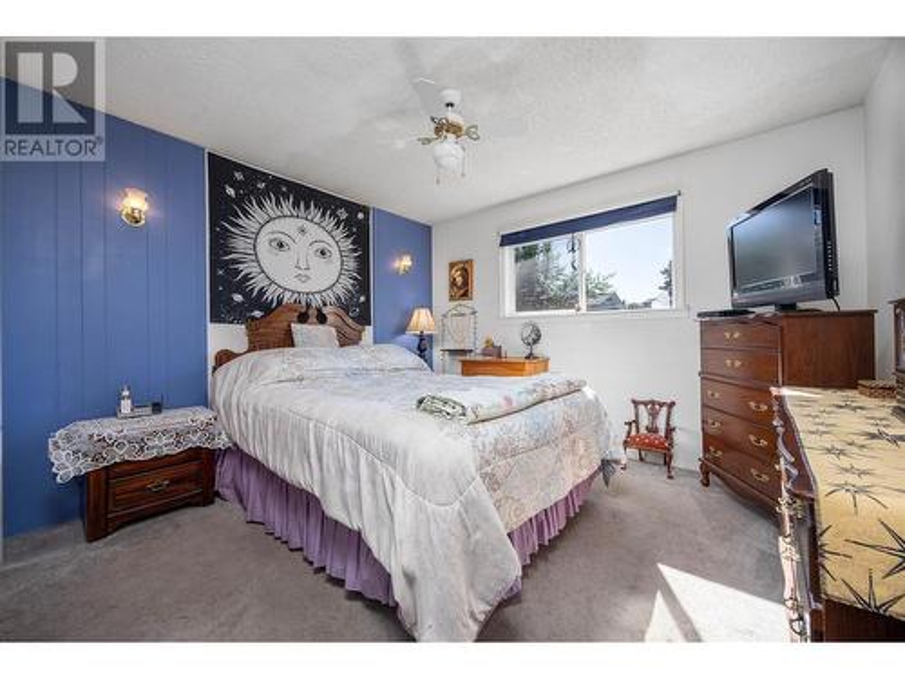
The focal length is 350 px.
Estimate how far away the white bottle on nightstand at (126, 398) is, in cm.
227.1
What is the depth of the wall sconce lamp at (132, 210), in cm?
240.8
